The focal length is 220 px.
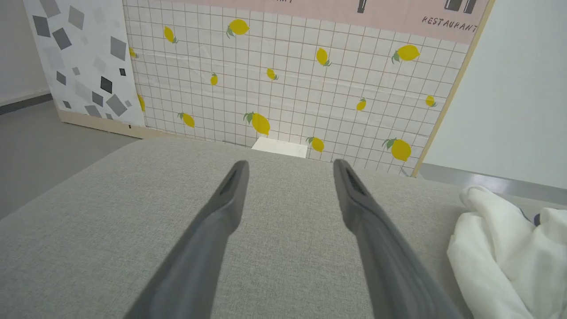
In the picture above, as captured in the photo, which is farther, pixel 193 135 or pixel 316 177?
pixel 193 135

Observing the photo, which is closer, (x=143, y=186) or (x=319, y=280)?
(x=319, y=280)

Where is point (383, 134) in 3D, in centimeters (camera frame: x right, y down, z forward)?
(41.3, -7.4, 87.7)

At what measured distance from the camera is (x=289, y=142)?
38.41 inches

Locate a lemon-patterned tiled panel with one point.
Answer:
[310,79]

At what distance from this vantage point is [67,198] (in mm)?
279

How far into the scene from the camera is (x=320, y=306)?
0.19 meters

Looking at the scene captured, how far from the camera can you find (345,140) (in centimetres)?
92.2

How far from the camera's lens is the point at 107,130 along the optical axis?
3.728 feet

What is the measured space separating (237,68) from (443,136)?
98.6cm

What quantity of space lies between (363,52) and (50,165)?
1.32m

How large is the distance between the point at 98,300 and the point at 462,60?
1.02 m

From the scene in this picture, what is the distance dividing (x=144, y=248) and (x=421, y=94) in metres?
0.91

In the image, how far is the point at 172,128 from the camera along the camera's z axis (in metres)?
1.06

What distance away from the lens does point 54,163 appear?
89.6 cm

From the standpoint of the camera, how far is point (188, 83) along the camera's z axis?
3.058 ft

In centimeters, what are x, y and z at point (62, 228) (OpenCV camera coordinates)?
(-24.7, 8.7, 23.6)

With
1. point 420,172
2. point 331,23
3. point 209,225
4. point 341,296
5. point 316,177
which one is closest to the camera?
point 209,225

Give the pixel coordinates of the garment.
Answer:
[500, 248]
